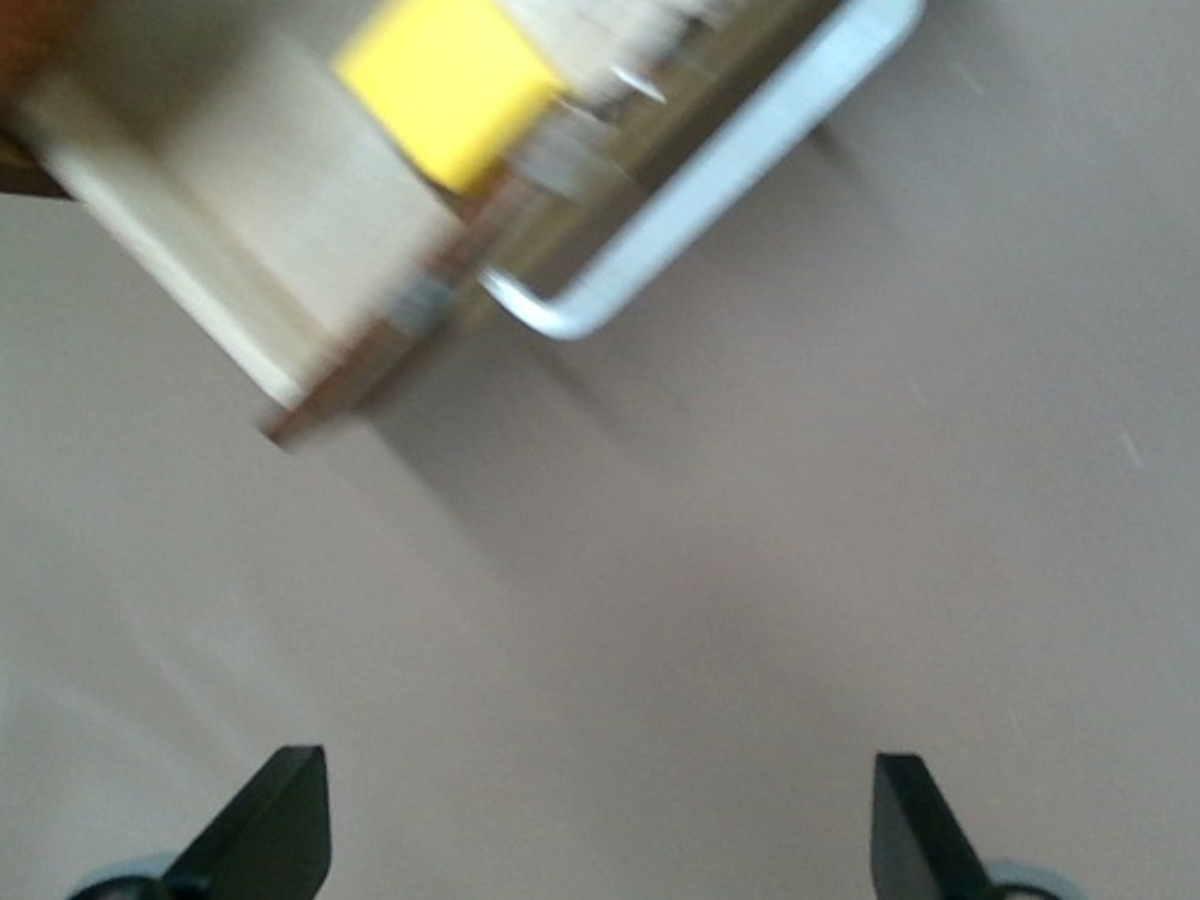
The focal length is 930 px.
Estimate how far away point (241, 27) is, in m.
0.33
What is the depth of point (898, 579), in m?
0.46
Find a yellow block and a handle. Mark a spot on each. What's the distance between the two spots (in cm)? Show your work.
Yellow block: at (438, 63), depth ≈ 28.3 cm
Handle: at (874, 15), depth ≈ 29.0 cm
Difference across the image ≈ 13.6 cm
Depth difference = 29.0 - 28.3 = 0.7 cm
Total distance = √(difference across the image² + depth difference²) = √(13.6² + 0.7²) = 13.6 cm
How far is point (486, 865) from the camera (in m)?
0.52
